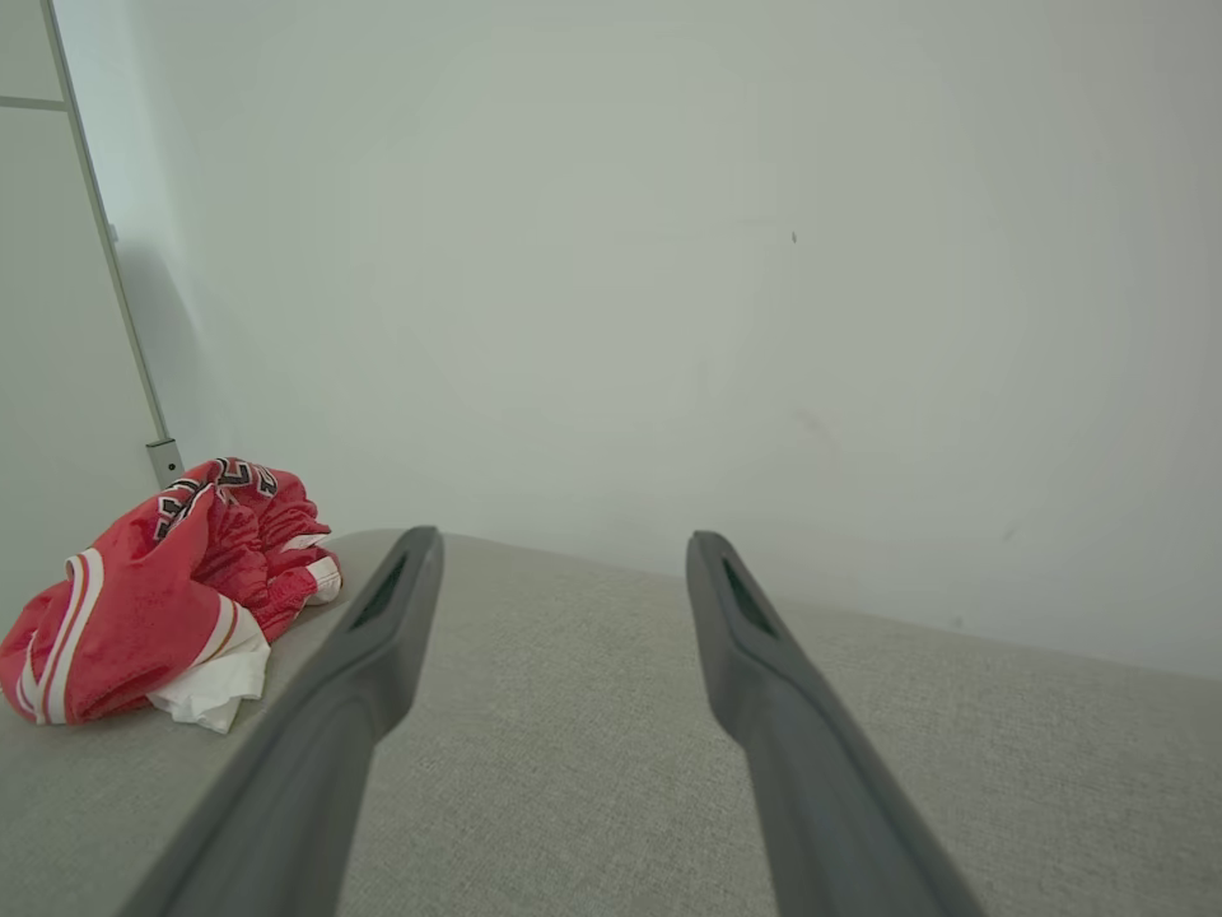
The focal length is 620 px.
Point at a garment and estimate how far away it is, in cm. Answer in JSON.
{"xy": [153, 599], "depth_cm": 34.2}
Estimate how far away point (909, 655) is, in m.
0.333
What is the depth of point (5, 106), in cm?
82.6
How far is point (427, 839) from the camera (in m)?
0.254
